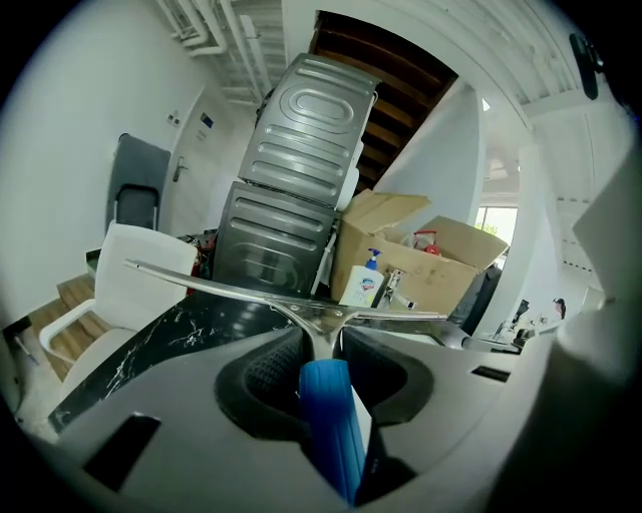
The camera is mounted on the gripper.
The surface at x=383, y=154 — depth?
1718 mm
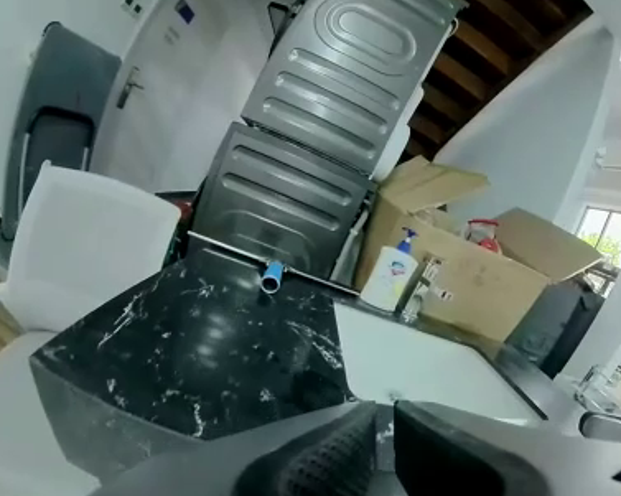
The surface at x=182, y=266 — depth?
426 mm
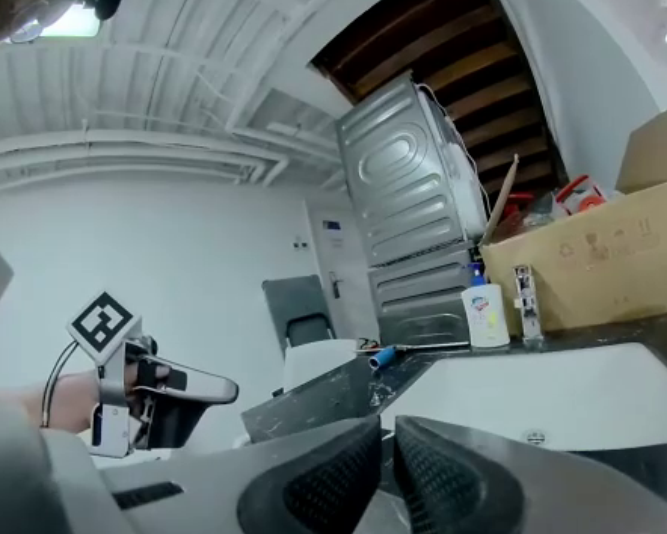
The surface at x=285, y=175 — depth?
2886 mm
